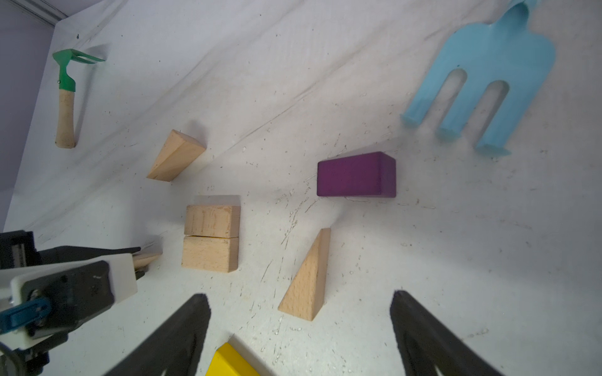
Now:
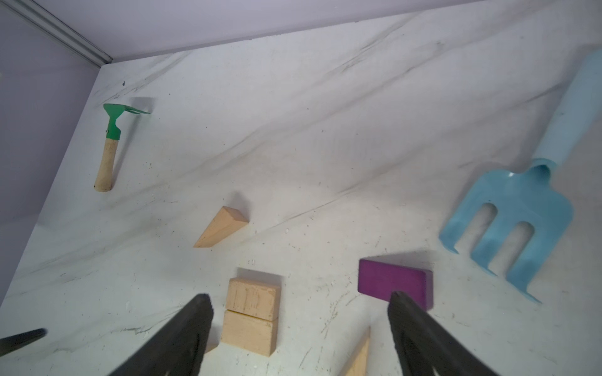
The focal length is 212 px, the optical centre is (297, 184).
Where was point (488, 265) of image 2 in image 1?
[456, 140]
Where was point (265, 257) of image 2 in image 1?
[223, 180]
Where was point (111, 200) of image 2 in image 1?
[76, 155]
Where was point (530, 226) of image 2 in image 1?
[504, 84]
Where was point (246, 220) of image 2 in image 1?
[203, 146]
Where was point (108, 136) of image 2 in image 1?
[61, 87]
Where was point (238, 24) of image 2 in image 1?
out of view
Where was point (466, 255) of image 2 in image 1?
[432, 134]
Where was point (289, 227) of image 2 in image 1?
[246, 145]
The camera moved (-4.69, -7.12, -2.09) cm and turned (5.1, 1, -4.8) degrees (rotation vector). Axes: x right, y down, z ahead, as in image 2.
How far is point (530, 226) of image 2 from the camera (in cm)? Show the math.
Match in image 1: (504, 84)
Lens distortion: small, but non-square pixels can throw off triangulation
Depth: about 17.7 cm
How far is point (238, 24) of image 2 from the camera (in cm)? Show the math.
Match in image 1: out of view, so can't triangulate
Depth: about 38.3 cm
